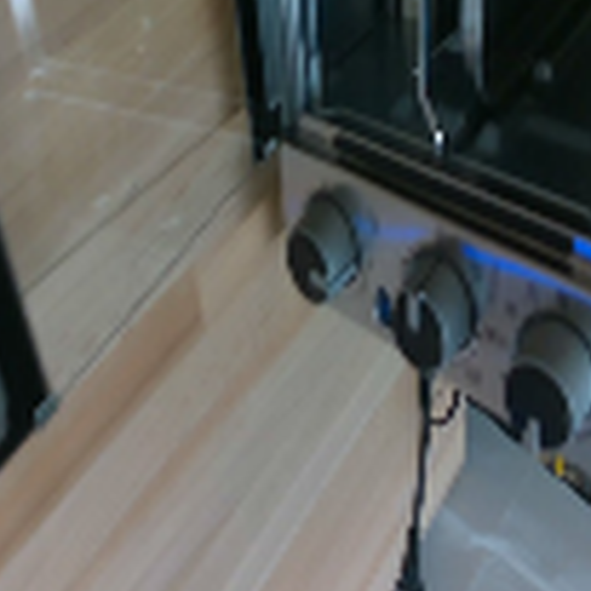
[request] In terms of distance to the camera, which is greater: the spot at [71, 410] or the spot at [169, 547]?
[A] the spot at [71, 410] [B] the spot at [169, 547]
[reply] [B] the spot at [169, 547]
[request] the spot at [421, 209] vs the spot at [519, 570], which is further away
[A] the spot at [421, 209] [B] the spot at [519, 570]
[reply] [B] the spot at [519, 570]
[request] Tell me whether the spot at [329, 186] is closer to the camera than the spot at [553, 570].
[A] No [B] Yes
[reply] [B] Yes
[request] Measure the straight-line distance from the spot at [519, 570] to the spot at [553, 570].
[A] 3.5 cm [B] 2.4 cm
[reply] [A] 3.5 cm
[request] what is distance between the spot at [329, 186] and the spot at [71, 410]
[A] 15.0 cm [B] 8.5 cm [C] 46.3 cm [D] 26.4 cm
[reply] [A] 15.0 cm
